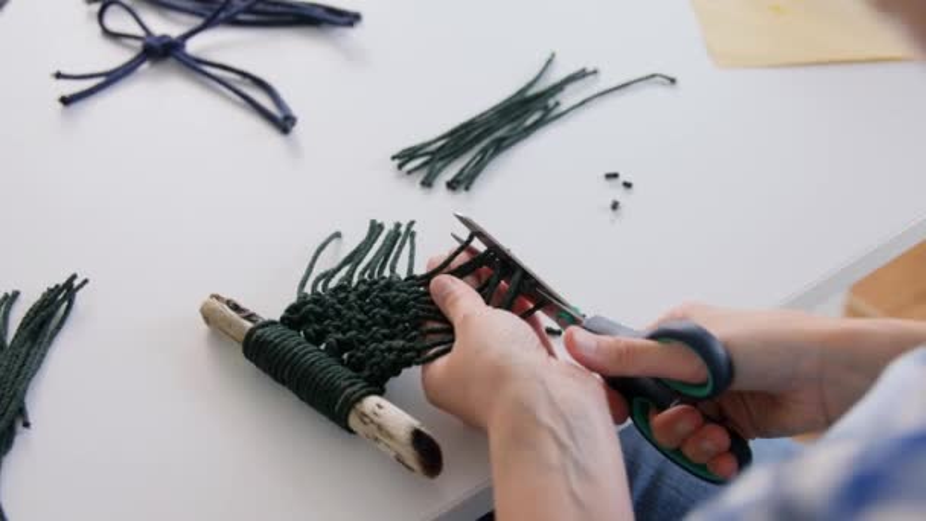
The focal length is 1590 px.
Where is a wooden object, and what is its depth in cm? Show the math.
Location: (361, 416)
Opposite edges: (206, 300), (440, 468)
Span in pixels = √((440 − 206)² + (468 − 300)²) = 288 px
Real span ≈ 14.6 cm
Distance = focal length × real span ÷ span in pixels = 1590 × 14.6 ÷ 288 = 80.6 cm
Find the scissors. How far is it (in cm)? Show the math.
Location: (637, 387)
Opposite edges: (454, 214), (750, 451)
Span in pixels = √((750 − 454)² + (451 − 214)²) = 379 px
Real span ≈ 20.1 cm
Distance = focal length × real span ÷ span in pixels = 1590 × 20.1 ÷ 379 = 84.3 cm
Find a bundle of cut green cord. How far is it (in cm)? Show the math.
Location: (501, 128)
Opposite edges: (407, 171), (669, 76)
Span in pixels = √((669 − 407)² + (171 − 76)²) = 279 px
Real span ≈ 17.8 cm
Distance = focal length × real span ÷ span in pixels = 1590 × 17.8 ÷ 279 = 101.4 cm
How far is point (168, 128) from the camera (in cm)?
101.3
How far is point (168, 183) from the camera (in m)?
0.970
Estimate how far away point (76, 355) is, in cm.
86.4
